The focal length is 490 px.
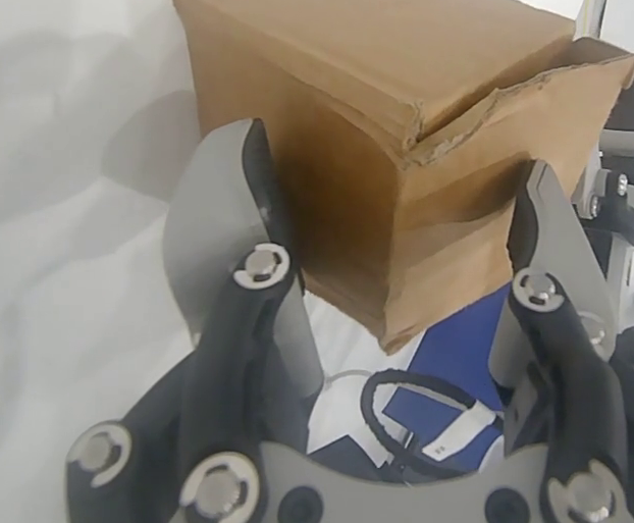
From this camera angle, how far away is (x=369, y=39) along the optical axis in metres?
0.107

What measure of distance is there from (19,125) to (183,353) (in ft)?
0.374

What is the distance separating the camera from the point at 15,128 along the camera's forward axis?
0.113 m

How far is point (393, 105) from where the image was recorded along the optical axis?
91 mm

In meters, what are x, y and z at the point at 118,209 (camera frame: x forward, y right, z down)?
(0.146, -0.055, -0.015)

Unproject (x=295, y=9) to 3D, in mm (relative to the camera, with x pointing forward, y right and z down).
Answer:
(114, -6, -61)

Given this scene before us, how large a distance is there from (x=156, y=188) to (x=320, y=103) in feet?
0.236

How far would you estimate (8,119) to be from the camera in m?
0.111

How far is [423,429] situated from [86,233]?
555mm

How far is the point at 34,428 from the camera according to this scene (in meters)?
0.163

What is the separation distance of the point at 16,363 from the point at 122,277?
1.30 inches

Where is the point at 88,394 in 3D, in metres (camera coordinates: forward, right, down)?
(0.175, -0.071, 0.041)

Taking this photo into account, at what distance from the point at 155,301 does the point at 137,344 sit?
0.016 m

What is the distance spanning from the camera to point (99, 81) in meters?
0.121

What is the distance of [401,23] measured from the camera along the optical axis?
0.115 meters

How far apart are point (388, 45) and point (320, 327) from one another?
228mm

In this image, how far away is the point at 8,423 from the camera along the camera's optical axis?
15.5 centimetres

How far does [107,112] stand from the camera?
0.128 meters
